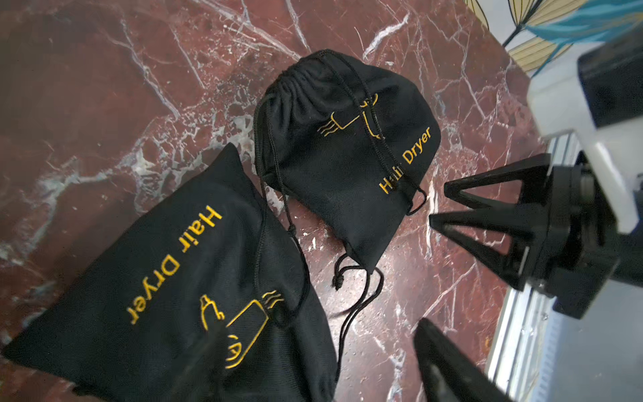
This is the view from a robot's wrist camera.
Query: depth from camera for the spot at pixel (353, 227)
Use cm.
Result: Approximately 22.8 cm.
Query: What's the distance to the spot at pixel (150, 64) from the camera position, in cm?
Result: Approximately 23.2 cm.
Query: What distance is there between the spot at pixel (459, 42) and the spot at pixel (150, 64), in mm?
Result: Approximately 468 mm.
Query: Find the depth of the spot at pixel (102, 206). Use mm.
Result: Approximately 205 mm.
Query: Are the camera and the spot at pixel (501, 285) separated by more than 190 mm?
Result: Yes.
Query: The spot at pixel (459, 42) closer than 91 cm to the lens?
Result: Yes.
